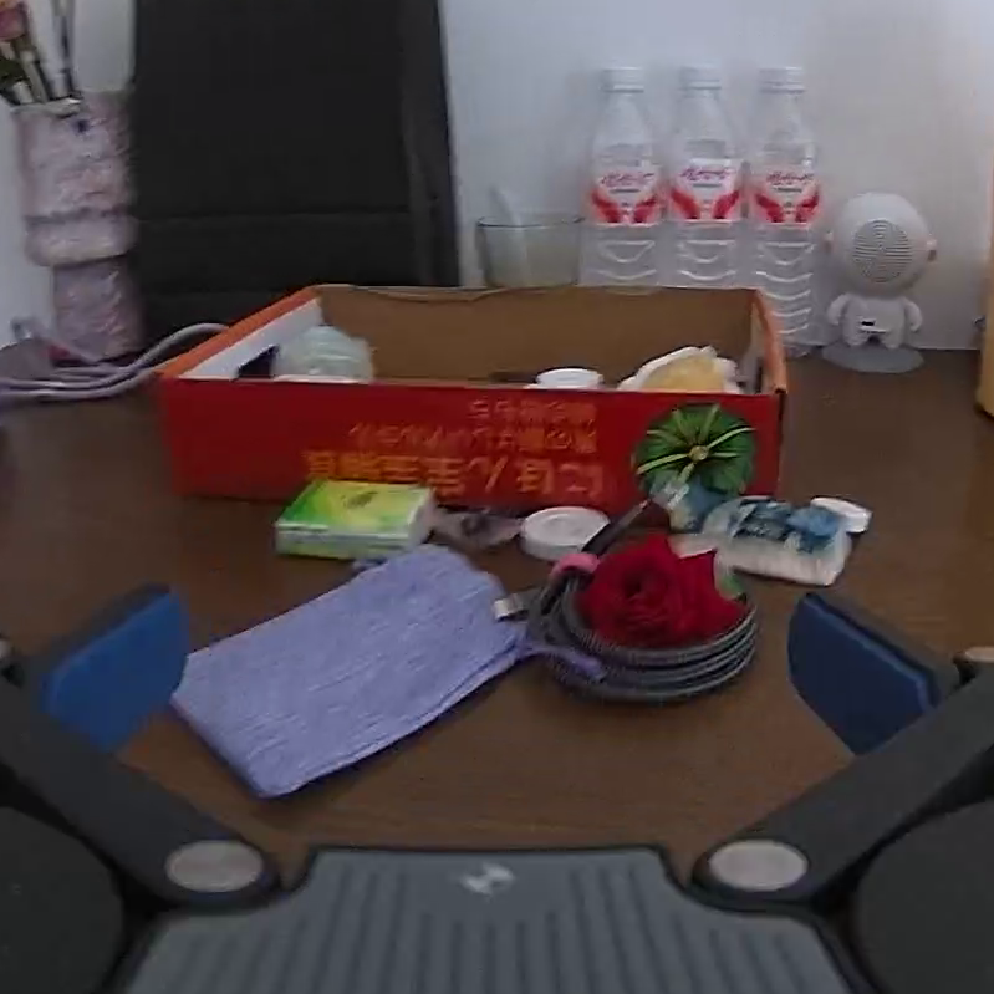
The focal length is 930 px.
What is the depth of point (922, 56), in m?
0.66
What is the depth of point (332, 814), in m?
0.26
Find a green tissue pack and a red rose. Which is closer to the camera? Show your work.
Green tissue pack: pixel (356, 516), depth ≈ 42.5 cm
Red rose: pixel (656, 594), depth ≈ 32.6 cm
Compare the depths: 32.6 < 42.5
Closer: red rose
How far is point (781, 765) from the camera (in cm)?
27.3
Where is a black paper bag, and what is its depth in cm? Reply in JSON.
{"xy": [287, 125], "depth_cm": 68.1}
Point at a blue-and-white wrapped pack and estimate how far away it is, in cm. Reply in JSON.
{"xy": [781, 536], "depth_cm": 39.1}
